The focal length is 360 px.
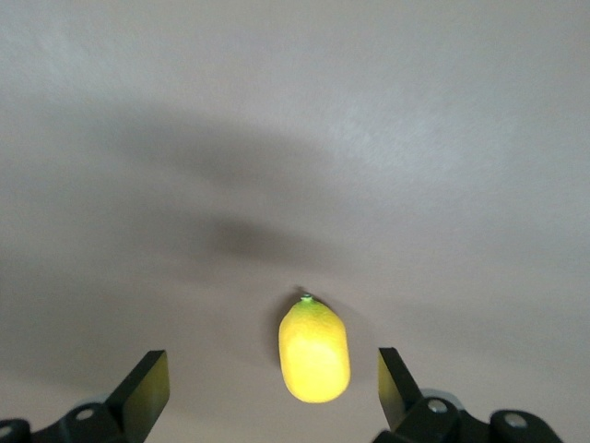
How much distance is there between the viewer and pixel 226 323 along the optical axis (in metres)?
0.33

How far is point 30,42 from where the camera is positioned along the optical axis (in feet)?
0.93

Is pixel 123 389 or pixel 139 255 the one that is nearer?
pixel 123 389

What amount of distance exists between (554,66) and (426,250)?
0.17 meters

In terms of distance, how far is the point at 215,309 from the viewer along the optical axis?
32.6 centimetres

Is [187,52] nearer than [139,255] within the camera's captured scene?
Yes

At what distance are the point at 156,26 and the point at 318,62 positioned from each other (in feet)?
0.43

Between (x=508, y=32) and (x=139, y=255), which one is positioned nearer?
(x=508, y=32)

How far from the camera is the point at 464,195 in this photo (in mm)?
293

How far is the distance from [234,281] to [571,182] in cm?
29.3

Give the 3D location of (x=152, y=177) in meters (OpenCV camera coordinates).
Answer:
(-0.123, -0.038, 0.302)

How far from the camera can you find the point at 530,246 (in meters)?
0.30

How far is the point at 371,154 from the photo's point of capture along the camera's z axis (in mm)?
290

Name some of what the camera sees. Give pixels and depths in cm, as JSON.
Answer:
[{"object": "lemon", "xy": [315, 352], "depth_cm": 26.9}]

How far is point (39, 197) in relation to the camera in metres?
0.31

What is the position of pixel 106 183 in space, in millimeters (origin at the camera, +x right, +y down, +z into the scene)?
(-164, -34, 305)

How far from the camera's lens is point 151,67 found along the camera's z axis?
0.929 feet

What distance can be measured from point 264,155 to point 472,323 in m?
0.24
